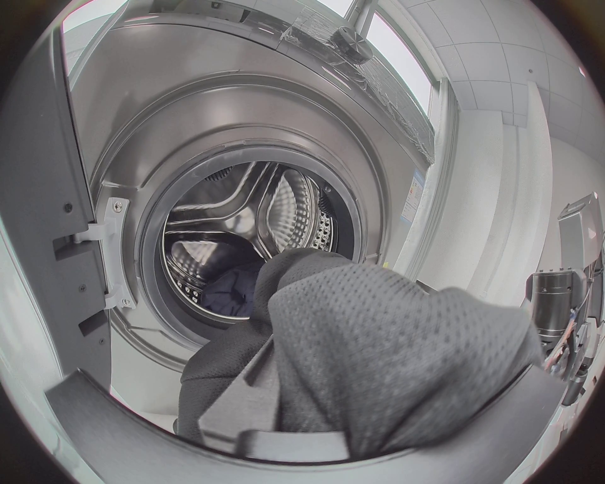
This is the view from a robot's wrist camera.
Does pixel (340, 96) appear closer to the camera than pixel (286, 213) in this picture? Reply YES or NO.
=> YES.
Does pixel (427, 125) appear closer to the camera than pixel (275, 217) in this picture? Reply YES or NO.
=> YES.
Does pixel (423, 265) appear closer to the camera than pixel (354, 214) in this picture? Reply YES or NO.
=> NO.
